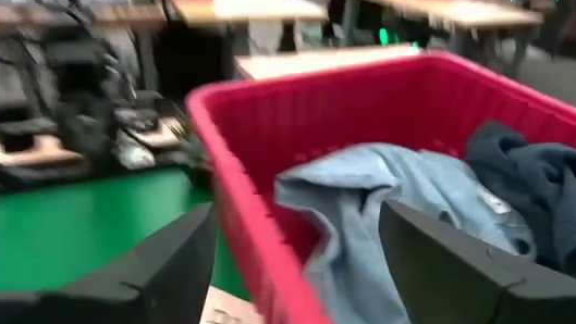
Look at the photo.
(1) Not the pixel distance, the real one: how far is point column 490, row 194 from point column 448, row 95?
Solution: 0.7 feet
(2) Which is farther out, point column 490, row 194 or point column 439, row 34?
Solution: Point column 439, row 34
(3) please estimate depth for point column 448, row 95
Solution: 1.9 feet
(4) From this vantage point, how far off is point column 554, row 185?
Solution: 1.3 feet
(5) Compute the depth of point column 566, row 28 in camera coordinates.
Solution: 9.2 feet
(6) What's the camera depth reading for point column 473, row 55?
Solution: 9.7 feet
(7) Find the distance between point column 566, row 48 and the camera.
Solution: 9.4 feet
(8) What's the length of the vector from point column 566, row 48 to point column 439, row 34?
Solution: 3.2 feet
